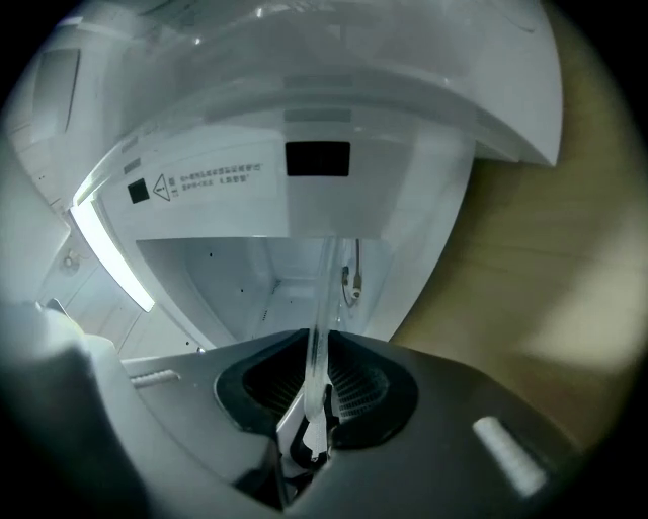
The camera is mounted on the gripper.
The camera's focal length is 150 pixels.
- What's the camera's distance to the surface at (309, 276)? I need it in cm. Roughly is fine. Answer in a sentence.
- In this image, the depth of the surface at (309, 276) is roughly 43 centimeters.
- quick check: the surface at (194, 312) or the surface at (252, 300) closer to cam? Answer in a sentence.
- In the comparison between the surface at (194, 312) and the surface at (252, 300), the closer to the camera is the surface at (194, 312).
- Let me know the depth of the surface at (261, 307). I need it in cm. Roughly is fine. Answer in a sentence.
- The distance from the camera to the surface at (261, 307) is 32 centimeters.
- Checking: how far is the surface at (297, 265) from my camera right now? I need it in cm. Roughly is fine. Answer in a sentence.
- From where the picture was taken, the surface at (297, 265) is about 42 centimeters away.
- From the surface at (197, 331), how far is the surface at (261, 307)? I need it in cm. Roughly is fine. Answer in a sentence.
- The straight-line distance between the surface at (197, 331) and the surface at (261, 307) is 16 centimeters.
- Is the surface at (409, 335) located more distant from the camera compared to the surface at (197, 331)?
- No
